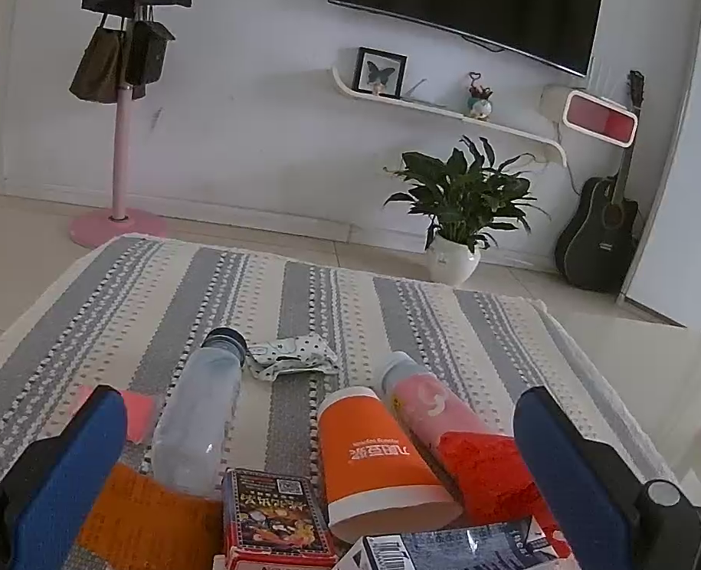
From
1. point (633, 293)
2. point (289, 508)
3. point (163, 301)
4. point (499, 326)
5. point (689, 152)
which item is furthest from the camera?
point (633, 293)

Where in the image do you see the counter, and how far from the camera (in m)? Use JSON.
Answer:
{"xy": [142, 303], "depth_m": 0.480}

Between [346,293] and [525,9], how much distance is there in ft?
5.022

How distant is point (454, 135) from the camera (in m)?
1.745

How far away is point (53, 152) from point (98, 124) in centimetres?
24.7

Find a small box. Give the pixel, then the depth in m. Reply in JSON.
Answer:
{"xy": [276, 522], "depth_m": 0.250}

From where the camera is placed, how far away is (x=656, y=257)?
1.764m

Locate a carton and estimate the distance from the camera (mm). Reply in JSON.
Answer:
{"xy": [441, 564], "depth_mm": 202}

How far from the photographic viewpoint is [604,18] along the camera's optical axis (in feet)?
5.174

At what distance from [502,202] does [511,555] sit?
54.24 inches

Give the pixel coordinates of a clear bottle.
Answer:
(200, 418)

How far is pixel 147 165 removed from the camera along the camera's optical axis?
1672 millimetres

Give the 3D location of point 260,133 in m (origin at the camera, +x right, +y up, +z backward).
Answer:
(-0.332, 0.564, -1.678)

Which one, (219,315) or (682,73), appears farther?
(682,73)

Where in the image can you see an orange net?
(150, 522)

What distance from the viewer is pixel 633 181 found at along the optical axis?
1.894 meters

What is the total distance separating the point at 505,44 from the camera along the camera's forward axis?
5.055 ft

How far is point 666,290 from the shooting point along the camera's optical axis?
1767 millimetres

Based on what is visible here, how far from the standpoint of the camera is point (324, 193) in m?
1.806

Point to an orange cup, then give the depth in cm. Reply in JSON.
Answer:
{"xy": [376, 468], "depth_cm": 29.0}

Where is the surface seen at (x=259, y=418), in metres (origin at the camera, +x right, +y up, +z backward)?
(-0.074, -0.111, -0.374)

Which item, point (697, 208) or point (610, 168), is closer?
point (697, 208)

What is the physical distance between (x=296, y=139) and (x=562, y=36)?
1145mm
